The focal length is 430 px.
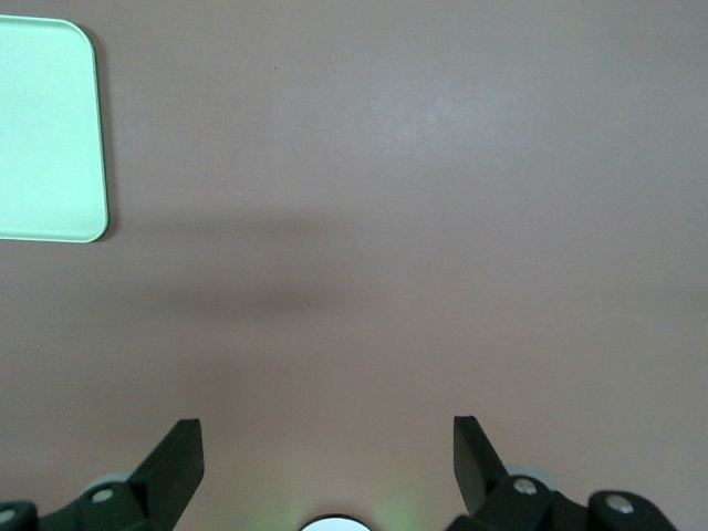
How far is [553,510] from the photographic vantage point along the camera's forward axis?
0.10 meters

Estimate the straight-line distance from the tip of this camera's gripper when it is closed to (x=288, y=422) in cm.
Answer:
51.3

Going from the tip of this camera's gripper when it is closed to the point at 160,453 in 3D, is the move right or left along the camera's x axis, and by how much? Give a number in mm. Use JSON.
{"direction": "left", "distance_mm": 46}

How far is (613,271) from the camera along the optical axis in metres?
0.58

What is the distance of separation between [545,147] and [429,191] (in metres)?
0.16

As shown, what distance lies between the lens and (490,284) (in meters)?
0.59

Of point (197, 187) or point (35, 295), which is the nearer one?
point (197, 187)

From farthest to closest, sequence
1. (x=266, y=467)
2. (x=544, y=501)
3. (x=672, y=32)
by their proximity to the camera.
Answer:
1. (x=266, y=467)
2. (x=672, y=32)
3. (x=544, y=501)

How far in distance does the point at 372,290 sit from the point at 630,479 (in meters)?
0.51

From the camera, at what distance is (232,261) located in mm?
581

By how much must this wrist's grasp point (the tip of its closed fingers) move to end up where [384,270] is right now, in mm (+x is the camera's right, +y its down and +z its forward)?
(48, -55, 420)

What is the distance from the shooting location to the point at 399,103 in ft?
1.75

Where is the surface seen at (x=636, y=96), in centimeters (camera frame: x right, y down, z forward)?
(35.0, -21.3, 53.0)

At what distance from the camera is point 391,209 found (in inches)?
22.23

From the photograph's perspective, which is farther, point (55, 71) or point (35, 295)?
point (35, 295)

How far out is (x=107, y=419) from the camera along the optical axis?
0.64 metres

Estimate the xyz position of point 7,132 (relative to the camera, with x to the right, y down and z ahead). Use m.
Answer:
(-0.445, -0.172, 0.540)

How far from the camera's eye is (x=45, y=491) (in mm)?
668

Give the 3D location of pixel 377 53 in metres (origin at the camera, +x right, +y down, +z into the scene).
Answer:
(0.026, -0.260, 0.519)

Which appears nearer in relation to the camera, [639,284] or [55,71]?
[55,71]

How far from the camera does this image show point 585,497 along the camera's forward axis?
668 mm

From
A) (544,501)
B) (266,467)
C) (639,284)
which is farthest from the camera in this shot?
(266,467)

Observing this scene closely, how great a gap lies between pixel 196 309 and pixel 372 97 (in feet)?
1.21

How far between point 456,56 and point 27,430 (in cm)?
81.0

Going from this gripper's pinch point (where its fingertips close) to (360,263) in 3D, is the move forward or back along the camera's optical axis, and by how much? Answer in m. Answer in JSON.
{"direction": "forward", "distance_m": 0.418}

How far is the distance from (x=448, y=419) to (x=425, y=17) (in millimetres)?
546

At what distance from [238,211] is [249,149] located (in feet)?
0.27
